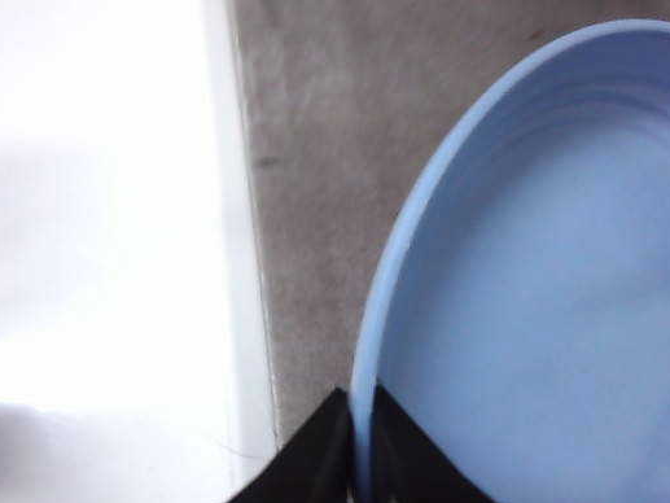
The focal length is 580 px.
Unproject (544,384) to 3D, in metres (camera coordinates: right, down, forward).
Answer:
(0.057, 0.036, 0.155)

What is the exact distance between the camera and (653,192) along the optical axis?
0.170 meters

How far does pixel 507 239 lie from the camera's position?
5.87 inches

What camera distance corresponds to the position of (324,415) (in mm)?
107

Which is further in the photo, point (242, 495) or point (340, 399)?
point (340, 399)

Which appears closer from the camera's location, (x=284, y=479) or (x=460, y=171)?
(x=284, y=479)

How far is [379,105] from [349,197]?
5.2cm

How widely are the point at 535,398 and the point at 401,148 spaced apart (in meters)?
0.151

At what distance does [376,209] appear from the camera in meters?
0.263

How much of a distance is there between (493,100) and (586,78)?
44 millimetres

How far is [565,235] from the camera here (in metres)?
0.157

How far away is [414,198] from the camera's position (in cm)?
10.6

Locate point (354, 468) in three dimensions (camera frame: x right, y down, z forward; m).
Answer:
(0.003, 0.039, 0.103)

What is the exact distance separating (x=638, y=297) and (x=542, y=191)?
0.156 ft

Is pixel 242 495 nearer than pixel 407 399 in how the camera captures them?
Yes

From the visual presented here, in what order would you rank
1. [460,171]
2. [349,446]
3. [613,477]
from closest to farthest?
1. [349,446]
2. [460,171]
3. [613,477]

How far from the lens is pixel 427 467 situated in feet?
0.283

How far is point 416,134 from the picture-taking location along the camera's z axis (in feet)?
0.913

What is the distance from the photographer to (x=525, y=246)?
151 mm

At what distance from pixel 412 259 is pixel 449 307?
0.058 feet

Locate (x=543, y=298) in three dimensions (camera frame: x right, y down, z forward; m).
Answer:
(0.056, 0.013, 0.154)

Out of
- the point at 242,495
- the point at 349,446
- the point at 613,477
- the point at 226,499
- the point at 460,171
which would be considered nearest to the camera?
the point at 242,495

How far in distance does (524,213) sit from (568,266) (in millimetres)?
21
